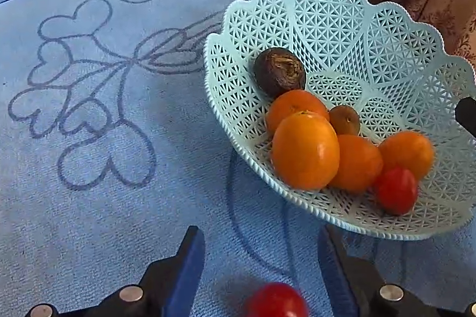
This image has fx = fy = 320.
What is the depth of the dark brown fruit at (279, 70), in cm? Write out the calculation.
True size: about 3.4 cm
Endpoints: (254, 78), (302, 63)
Apparent size = sqrt((302 - 254)^2 + (78 - 63)^2) = 50 px
Depth = focal length * true size / apparent size = 320 * 3.4 / 50 = 21.8 cm
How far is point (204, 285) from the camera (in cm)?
14.4
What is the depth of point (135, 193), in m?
0.163
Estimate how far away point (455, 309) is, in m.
0.152
